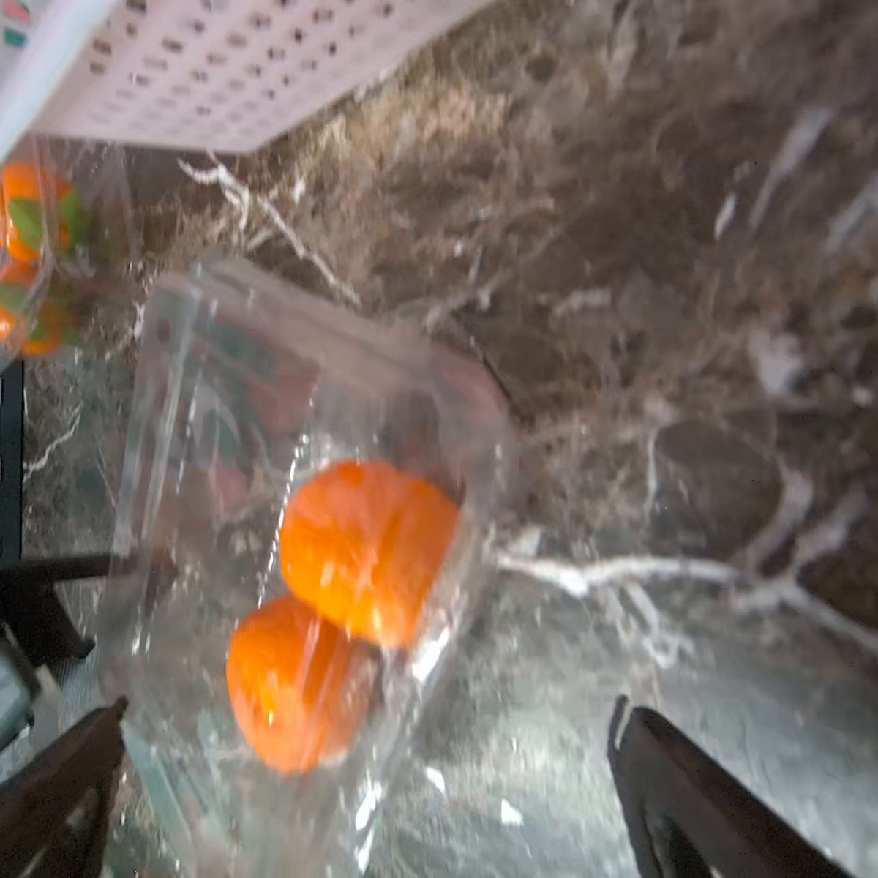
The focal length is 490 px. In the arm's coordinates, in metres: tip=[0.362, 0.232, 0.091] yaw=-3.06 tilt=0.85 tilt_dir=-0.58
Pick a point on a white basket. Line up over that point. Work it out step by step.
White basket: at (180, 74)
Going straight down, the gripper lands at: (536, 631)
Gap right in the picture ≈ -0.079 m
Gap up in the picture ≈ 0.160 m
Picture right, in the arm's axes = (cos(yaw), sin(yaw)) = (cos(-3.06), sin(-3.06)) = (-0.997, -0.082)
Picture up, in the arm's axes = (-sin(yaw), cos(yaw)) = (0.082, -0.997)
Move = gap right × picture right + gap up × picture up = -0.079 × (-0.997, -0.082) + 0.160 × (0.082, -0.997) = (0.092, -0.153) m
Target = tip + move = (0.362, 0.232) + (0.092, -0.153) = (0.454, 0.079) m
Distance to move = √(0.092² + (-0.153)²) = 0.179 m
Lined up before moving (within 0.02 m)? 0.179 ≥ 0.02, so no
